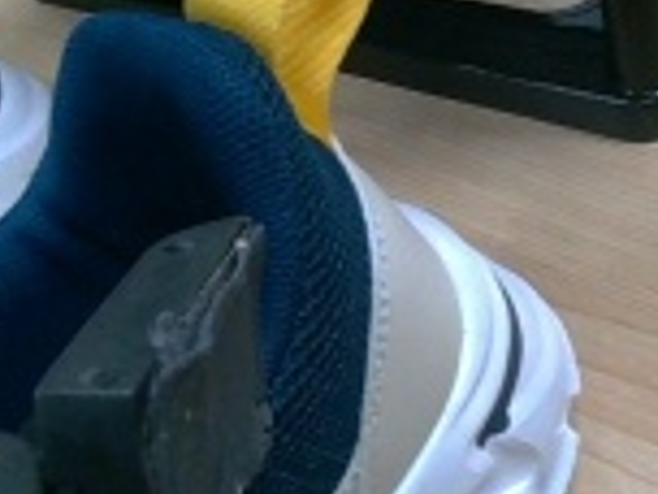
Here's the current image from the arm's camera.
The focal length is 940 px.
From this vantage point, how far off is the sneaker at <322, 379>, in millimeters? 125
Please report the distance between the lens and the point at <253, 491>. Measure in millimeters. 114
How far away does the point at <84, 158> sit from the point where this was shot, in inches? 5.8
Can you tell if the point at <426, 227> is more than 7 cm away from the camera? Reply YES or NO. YES.
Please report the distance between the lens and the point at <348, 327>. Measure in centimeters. 12.8
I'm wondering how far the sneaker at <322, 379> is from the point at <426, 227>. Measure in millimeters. 54
